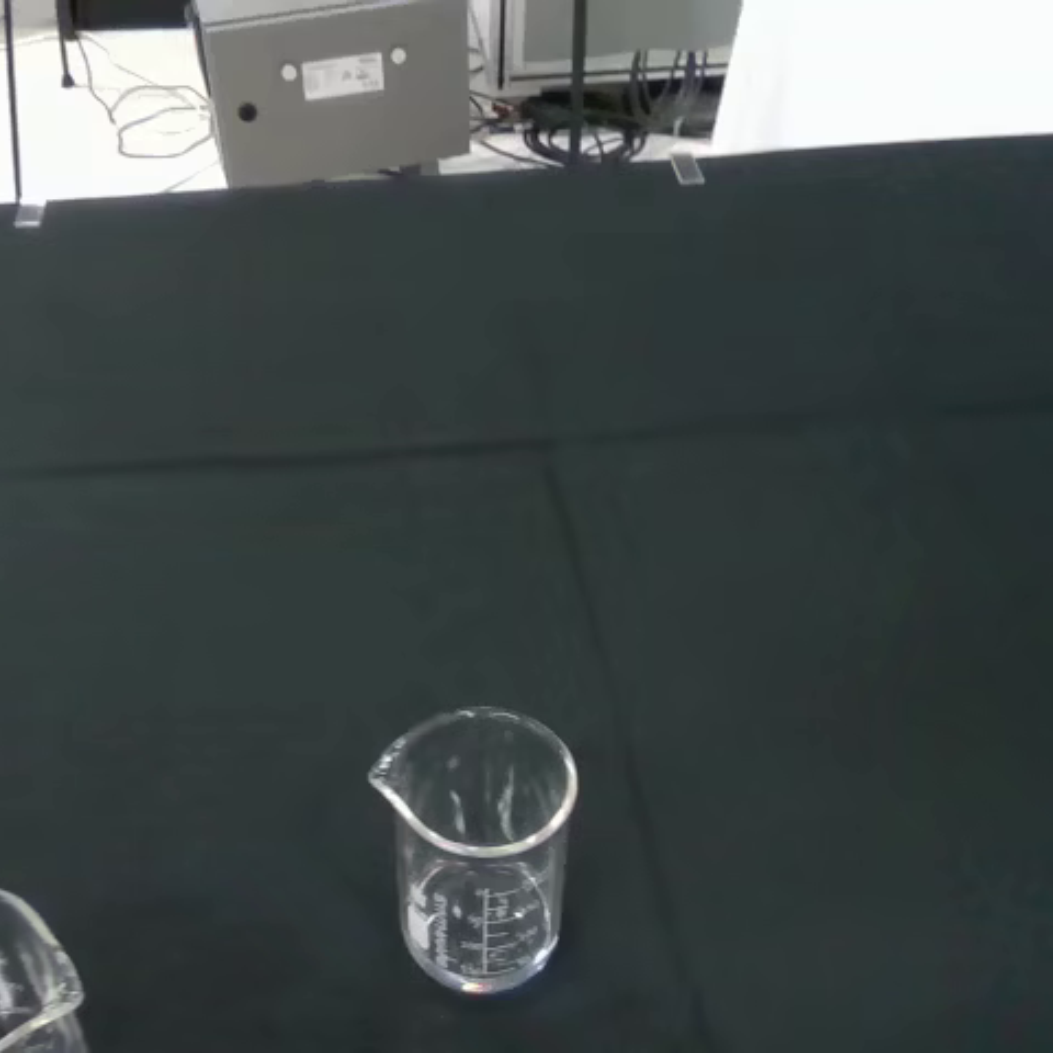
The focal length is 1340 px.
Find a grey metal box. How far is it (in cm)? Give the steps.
Position in the image: (325, 88)
Endpoints: (211, 93), (465, 88)
Size in the image = √((465 − 211)² + (93 − 88)²) = 254 px
Actual size ≈ 39.0 cm
Distance from the camera = focal length × actual size ÷ size in the image = 1340 × 39.0 ÷ 254 = 205.7 cm
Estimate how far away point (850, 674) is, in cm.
63.9
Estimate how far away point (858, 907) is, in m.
0.547
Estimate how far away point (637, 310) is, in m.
0.881
